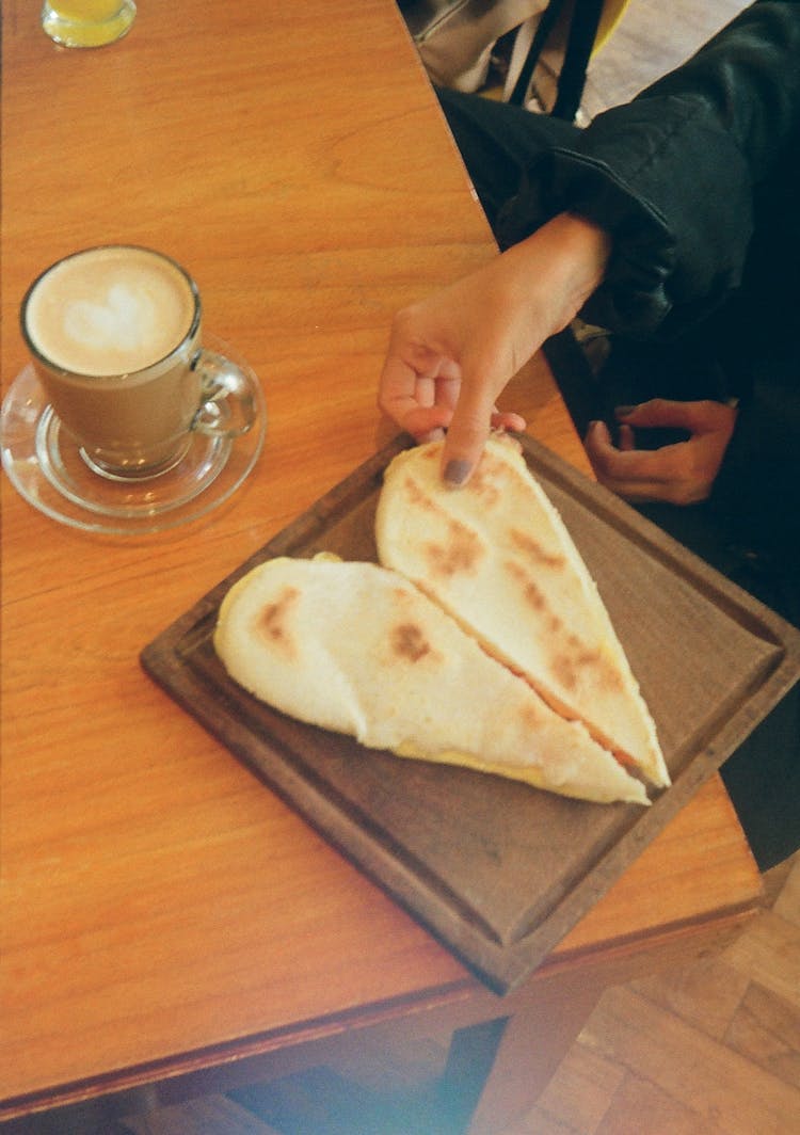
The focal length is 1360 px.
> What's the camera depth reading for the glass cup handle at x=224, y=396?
about 65.1 cm
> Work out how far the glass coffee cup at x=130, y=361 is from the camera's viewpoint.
about 58.4 cm
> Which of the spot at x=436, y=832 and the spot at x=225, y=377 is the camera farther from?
the spot at x=225, y=377
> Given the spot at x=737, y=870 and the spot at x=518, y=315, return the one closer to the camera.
the spot at x=737, y=870
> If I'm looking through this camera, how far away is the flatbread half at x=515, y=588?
about 60.8 cm
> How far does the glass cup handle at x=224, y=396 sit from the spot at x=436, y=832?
about 23.5 cm
